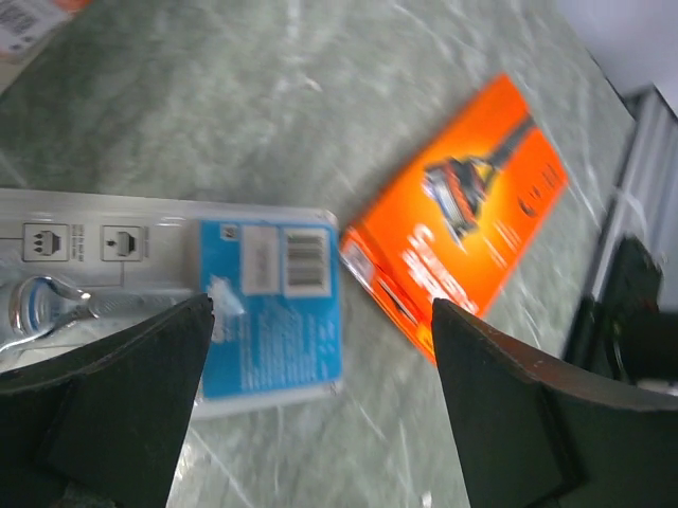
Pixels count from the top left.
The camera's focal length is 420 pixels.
With respect to the fingers, the orange pack seen at 448,230 is located on the right.
In the pointing direction, the distance still to close between the jaws and the orange pack seen at 448,230 is 9.5 centimeters.
